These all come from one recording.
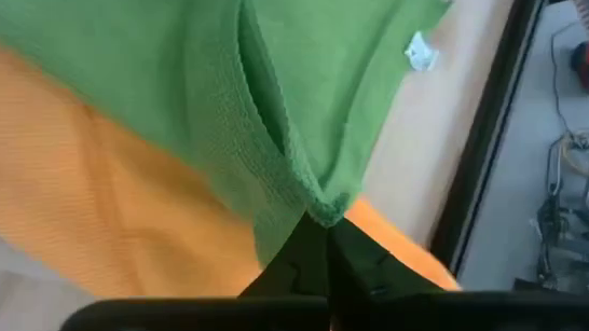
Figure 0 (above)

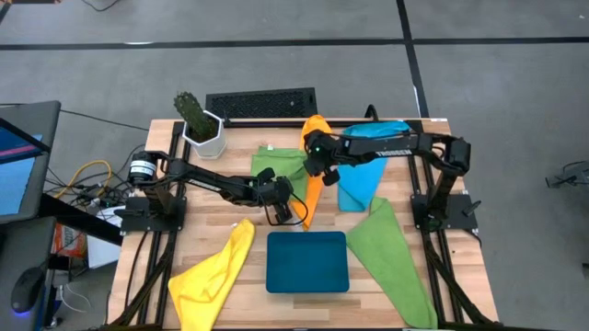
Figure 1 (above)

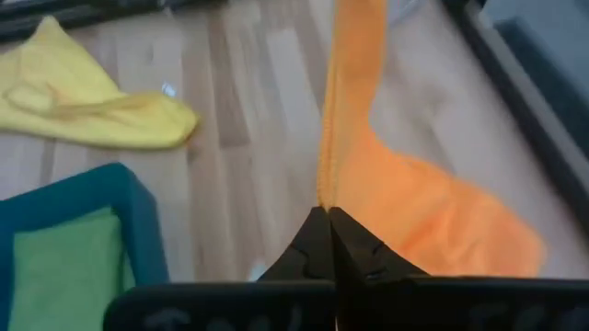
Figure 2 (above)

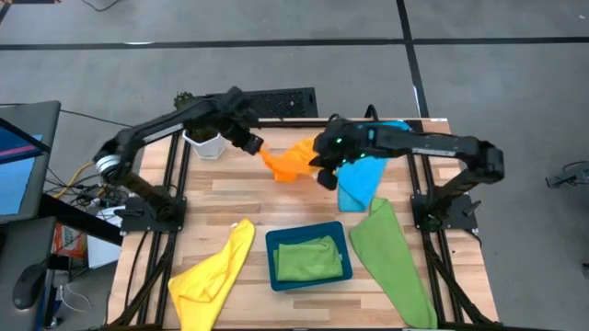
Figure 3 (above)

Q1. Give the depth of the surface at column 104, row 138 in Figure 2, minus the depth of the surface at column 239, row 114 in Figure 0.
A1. 0.268 meters

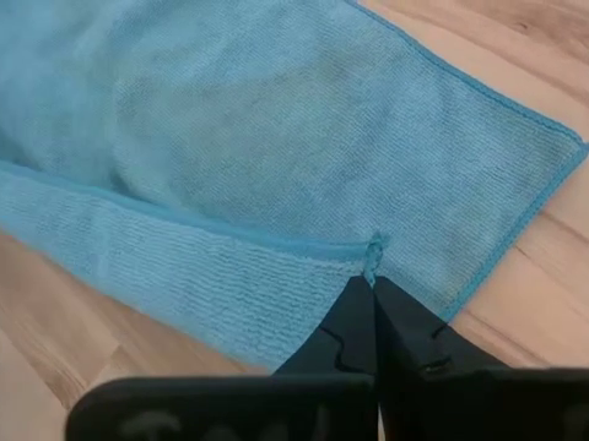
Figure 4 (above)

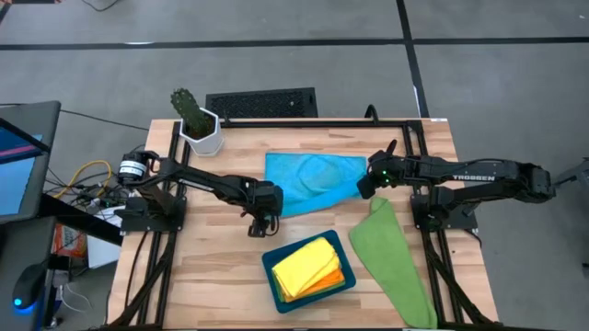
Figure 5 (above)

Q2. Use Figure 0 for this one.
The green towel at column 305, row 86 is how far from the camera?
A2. 0.176 meters

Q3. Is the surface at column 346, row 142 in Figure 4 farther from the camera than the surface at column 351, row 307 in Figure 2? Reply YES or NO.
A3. YES

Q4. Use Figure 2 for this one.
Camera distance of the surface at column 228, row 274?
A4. 0.313 meters

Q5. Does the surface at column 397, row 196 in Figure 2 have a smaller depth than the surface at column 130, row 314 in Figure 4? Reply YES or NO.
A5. NO

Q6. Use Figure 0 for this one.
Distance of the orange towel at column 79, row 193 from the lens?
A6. 0.131 meters

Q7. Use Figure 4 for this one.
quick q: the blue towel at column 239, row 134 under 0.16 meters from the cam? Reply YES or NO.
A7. NO

